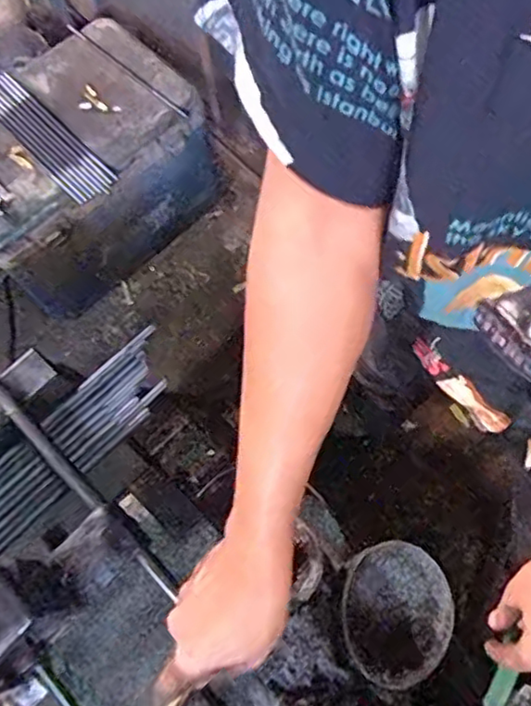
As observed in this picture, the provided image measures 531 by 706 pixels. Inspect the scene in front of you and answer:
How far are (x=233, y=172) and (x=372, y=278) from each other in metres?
1.212

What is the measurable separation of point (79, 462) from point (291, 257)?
1.438 ft

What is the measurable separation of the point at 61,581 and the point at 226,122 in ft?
3.595

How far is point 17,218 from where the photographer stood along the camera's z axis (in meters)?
1.128

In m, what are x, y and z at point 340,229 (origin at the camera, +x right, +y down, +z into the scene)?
(0.043, -0.070, 0.349)

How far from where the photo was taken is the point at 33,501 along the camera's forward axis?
0.707 m

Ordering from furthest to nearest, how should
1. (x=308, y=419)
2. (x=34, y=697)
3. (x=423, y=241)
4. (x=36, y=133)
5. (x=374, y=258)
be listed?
(x=36, y=133)
(x=34, y=697)
(x=308, y=419)
(x=374, y=258)
(x=423, y=241)

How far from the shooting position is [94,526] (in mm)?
605

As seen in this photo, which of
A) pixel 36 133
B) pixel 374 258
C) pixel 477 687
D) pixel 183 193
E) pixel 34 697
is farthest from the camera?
pixel 183 193

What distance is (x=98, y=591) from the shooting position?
59.5cm

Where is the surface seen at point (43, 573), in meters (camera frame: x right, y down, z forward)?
(-0.186, 0.184, 0.577)

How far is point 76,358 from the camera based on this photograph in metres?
1.459

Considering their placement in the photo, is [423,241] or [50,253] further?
[50,253]

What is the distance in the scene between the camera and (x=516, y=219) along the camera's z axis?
0.933 ft

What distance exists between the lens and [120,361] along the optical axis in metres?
0.736

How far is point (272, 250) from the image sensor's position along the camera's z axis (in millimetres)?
363

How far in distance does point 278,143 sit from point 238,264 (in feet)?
4.175

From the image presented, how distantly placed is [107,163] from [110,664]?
2.797ft

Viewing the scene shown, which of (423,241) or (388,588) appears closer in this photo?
(423,241)

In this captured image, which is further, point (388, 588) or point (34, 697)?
point (388, 588)

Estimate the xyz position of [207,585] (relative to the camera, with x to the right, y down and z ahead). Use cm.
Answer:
(-3.8, 15.7, 45.6)

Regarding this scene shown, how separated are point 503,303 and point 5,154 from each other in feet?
3.589

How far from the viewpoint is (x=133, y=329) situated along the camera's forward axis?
1.516 meters
